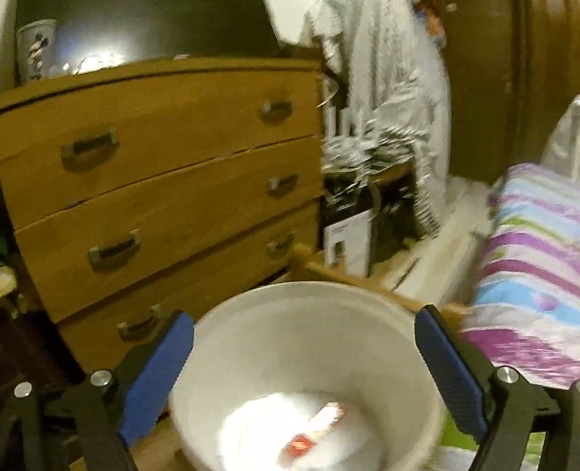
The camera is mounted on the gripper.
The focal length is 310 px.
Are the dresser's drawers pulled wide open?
No, they're closed.
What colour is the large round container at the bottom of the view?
White
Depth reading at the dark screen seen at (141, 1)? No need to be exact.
approx. 573 millimetres
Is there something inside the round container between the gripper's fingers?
Yes, there is.
